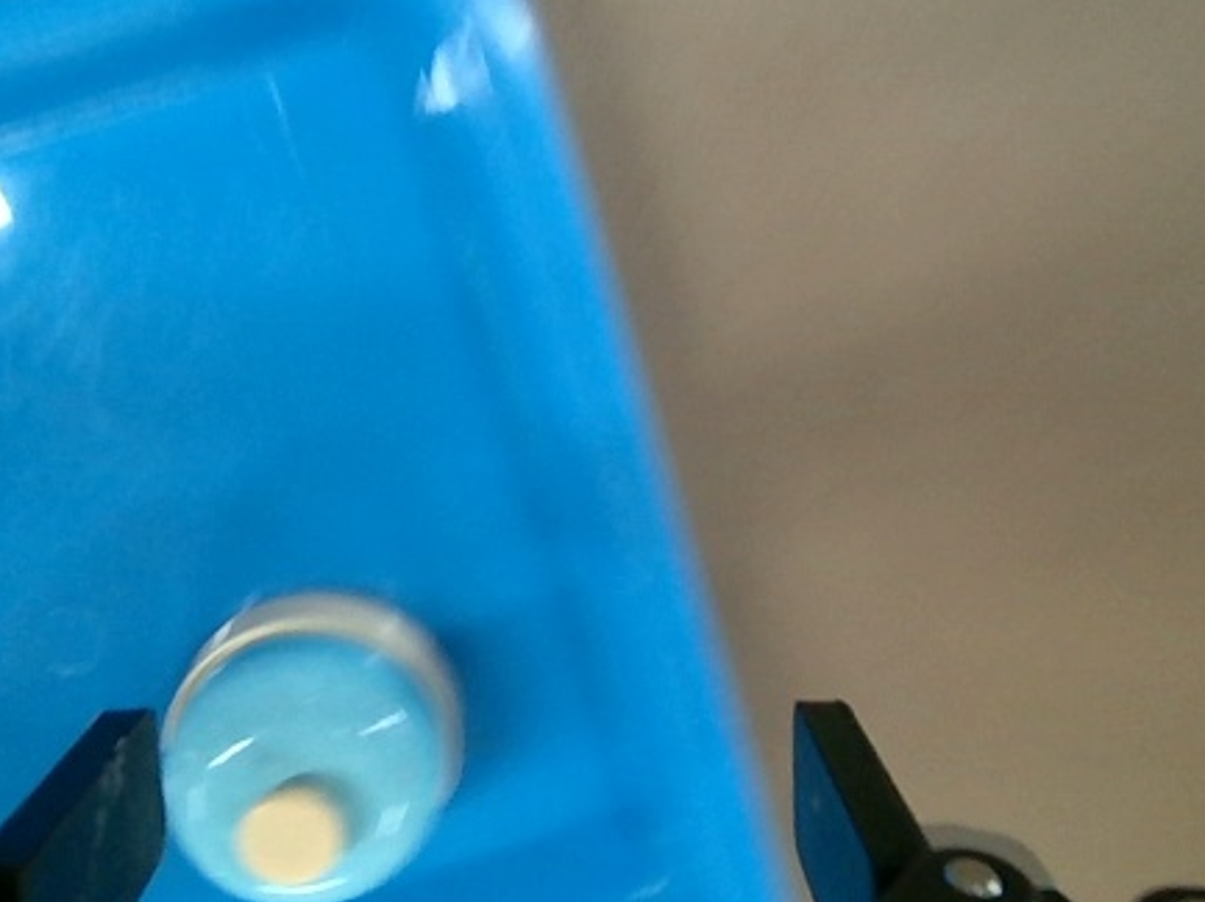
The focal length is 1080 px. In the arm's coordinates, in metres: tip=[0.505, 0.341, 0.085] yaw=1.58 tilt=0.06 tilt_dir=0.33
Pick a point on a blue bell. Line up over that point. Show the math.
Blue bell: pixel (313, 780)
Where the gripper would land: (490, 530)
Error right in the picture ≈ -0.035 m
Error up in the picture ≈ -0.037 m
Picture right, in the arm's axes = (cos(yaw), sin(yaw)) = (cos(1.58), sin(1.58)) = (-0.009, 1.000)
Picture up, in the arm's axes = (-sin(yaw), cos(yaw)) = (-1.000, -0.009)
Move = error right × picture right + error up × picture up = -0.035 × (-0.009, 1.000) + (-0.037) × (-1.000, -0.009) = (0.037, -0.035) m
Goal = tip + move = (0.505, 0.341) + (0.037, -0.035) = (0.542, 0.306) m
Length of the move = √(0.037² + (-0.035)²) = 0.051 m
Lined up before the move (within 0.02 m)? 0.051 ≥ 0.02, so no
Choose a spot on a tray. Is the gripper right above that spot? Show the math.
Tray: pixel (635, 469)
Where the gripper would land: (490, 530)
Error right in the picture ≈ 0.030 m
Error up in the picture ≈ 0.023 m
Picture right, in the arm's axes = (cos(yaw), sin(yaw)) = (cos(1.58), sin(1.58)) = (-0.009, 1.000)
Picture up, in the arm's axes = (-sin(yaw), cos(yaw)) = (-1.000, -0.009)
Move = error right × picture right + error up × picture up = 0.030 × (-0.009, 1.000) + 0.023 × (-1.000, -0.009) = (-0.023, 0.030) m
Goal = tip + move = (0.505, 0.341) + (-0.023, 0.030) = (0.482, 0.371) m
Length of the move = √((-0.023)² + 0.030²) = 0.038 m
Lined up (within 0.02 m)? 0.038 ≥ 0.02, so no
